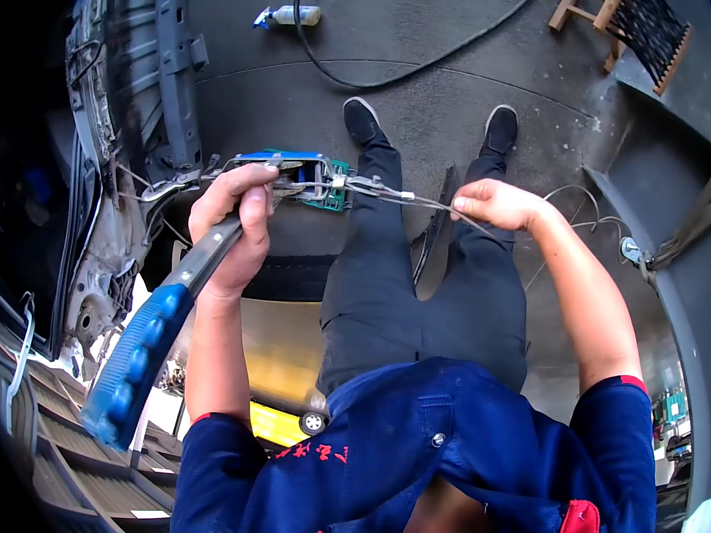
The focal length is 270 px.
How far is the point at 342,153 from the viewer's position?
1.041 metres

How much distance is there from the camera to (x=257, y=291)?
1645mm

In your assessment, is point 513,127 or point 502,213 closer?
point 502,213

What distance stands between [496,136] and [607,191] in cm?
42.8

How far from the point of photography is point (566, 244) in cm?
27.0

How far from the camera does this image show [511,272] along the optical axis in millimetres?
547

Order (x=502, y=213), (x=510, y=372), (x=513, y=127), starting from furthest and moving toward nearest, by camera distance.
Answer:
(x=513, y=127)
(x=510, y=372)
(x=502, y=213)

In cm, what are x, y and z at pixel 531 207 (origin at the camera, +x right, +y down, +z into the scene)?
(23.7, -8.4, 31.0)

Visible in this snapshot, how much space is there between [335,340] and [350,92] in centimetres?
81.0

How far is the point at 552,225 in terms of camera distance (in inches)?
11.26

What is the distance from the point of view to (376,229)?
64.5 centimetres

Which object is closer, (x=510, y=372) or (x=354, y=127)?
(x=510, y=372)

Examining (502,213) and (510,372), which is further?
(510,372)

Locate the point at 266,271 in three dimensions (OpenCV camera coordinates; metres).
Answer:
(-0.541, 0.027, 1.585)

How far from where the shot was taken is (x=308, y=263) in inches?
60.42

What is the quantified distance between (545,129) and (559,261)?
74.0 cm

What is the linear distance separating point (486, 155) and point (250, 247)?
817 mm

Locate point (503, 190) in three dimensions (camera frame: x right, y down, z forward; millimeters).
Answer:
(208, -111, 336)

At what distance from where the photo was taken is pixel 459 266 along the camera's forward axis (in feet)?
1.913

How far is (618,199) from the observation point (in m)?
0.538

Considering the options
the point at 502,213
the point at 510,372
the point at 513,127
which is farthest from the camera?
the point at 513,127

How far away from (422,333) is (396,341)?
4.7 cm

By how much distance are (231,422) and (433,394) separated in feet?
0.791
